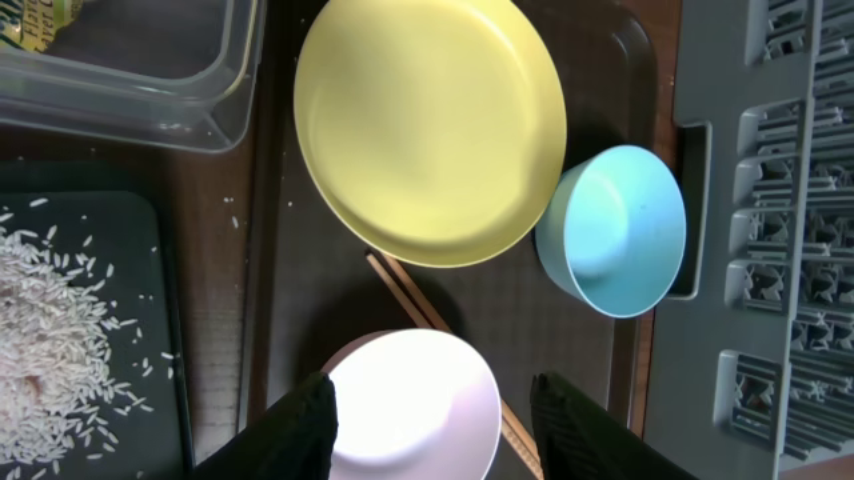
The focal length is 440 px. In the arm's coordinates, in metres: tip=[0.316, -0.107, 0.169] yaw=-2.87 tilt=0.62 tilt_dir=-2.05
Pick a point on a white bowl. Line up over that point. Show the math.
White bowl: pixel (415, 388)
Where the gripper would land: (295, 293)
Offset right in the picture ≈ 0.076 m
Offset up in the picture ≈ -0.066 m
Picture right, in the arm's axes = (cos(yaw), sin(yaw)) = (cos(-2.87), sin(-2.87)) = (-0.963, -0.268)
Picture up, in the arm's axes = (-sin(yaw), cos(yaw)) = (0.268, -0.963)
Move = offset right * picture right + offset up * picture up = 0.076 * (-0.963, -0.268) + (-0.066) * (0.268, -0.963) = (-0.091, 0.043) m
Goal = tip + move = (0.316, -0.107) + (-0.091, 0.043) = (0.225, -0.064) m
Length of the move = sqrt((-0.091)^2 + 0.043^2) = 0.101 m
Lined up already (within 0.02 m)? 0.101 >= 0.02, so no
